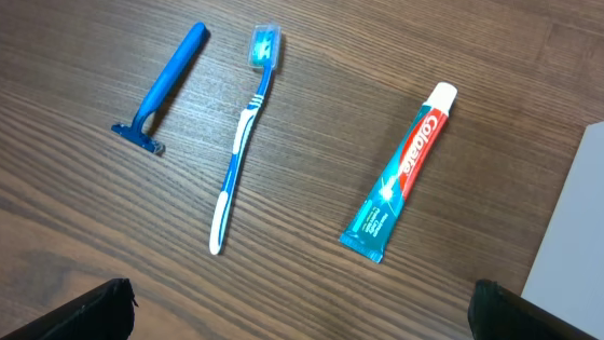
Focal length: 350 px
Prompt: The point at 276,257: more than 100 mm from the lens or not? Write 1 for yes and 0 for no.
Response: 1

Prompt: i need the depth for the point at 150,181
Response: 286 mm

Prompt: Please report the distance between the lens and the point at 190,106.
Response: 290 mm

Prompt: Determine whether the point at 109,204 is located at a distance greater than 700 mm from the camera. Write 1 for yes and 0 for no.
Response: 0

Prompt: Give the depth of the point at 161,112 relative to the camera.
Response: 291 mm

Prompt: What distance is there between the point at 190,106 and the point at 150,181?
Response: 70 mm

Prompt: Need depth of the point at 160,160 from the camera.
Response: 287 mm

